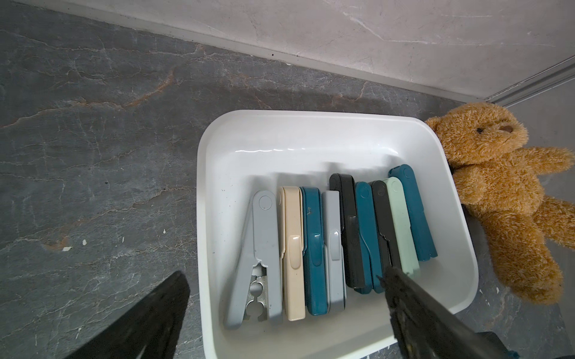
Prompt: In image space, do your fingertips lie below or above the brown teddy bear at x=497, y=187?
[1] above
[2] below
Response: 2

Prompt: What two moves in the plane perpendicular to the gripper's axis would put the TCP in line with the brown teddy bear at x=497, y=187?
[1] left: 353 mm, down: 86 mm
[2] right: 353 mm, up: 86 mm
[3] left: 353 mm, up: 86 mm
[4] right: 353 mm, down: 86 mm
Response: 4

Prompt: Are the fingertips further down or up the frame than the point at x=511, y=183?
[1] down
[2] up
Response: 1

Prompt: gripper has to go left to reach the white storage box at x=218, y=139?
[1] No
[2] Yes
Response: 2

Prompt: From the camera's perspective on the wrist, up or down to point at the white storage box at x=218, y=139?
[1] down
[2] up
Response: 2

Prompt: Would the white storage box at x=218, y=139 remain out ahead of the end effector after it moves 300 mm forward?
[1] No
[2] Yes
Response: 1

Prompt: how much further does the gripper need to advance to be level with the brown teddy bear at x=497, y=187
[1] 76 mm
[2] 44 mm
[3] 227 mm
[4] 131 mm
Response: 3

